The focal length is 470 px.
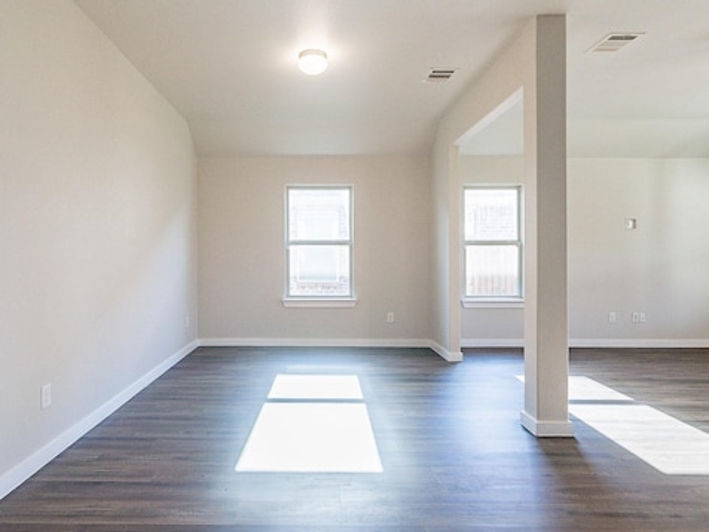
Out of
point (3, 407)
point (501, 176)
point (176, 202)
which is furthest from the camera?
point (501, 176)

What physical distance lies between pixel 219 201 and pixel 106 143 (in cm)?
278

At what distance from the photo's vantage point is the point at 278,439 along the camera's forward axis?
286cm

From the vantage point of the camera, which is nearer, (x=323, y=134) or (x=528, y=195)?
(x=528, y=195)

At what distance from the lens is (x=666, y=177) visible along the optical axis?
6.47m

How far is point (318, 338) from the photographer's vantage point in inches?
240

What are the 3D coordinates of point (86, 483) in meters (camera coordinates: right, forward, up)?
(-1.31, 2.20, -1.07)

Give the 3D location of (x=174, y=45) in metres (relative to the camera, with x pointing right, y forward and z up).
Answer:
(-1.30, 3.33, 1.60)

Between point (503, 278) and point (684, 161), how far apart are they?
2.73m

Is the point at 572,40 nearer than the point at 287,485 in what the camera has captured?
No

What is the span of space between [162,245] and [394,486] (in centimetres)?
321

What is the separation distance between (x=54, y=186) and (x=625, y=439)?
3.69 metres

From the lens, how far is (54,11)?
8.17 feet

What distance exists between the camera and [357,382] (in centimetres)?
427

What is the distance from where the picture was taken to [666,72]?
4.27 meters

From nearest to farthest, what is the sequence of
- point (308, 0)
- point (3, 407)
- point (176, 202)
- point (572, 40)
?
point (3, 407)
point (308, 0)
point (572, 40)
point (176, 202)

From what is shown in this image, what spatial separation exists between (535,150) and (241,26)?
207 cm

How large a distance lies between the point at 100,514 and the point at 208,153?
4.70 metres

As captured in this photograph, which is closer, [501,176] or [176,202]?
[176,202]

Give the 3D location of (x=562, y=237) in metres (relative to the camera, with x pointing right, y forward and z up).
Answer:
(1.28, 3.06, 0.18)

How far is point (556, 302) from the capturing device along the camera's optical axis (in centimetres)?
305

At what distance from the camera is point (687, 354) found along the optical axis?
5.99 metres

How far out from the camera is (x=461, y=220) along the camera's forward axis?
6326 mm
